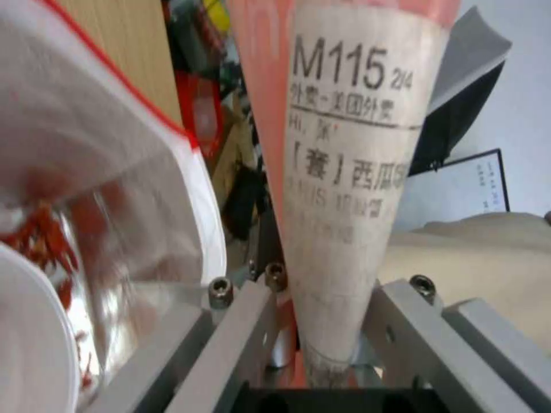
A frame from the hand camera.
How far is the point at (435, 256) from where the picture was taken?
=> Somewhere near 604 mm.
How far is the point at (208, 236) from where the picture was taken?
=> Somewhere near 271 mm.
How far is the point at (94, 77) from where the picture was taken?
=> Somewhere near 206 mm.
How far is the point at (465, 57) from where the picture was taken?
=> Somewhere near 1134 mm.
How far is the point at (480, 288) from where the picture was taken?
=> Somewhere near 531 mm.
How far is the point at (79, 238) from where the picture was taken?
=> Somewhere near 375 mm.
